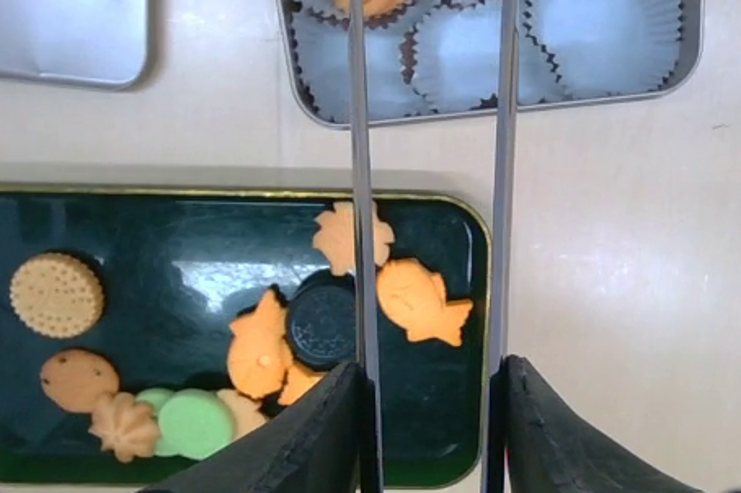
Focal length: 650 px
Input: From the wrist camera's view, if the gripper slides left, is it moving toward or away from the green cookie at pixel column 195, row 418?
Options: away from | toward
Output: toward
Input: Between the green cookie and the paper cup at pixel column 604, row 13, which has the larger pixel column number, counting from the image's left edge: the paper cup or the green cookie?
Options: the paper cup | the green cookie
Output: the paper cup
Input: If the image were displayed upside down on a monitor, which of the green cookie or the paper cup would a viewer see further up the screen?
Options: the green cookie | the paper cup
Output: the green cookie
